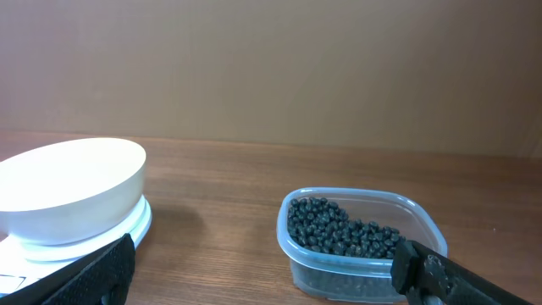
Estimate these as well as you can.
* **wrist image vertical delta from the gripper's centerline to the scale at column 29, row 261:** down: 6.0in
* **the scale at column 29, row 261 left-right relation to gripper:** left
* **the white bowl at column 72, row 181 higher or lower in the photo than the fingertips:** higher
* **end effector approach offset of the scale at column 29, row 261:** 5.5in
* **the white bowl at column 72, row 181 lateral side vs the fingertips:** left
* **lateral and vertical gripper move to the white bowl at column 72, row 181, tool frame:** left: 10.6in, down: 4.8in
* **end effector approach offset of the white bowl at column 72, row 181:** 9.8in
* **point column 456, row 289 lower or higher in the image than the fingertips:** lower
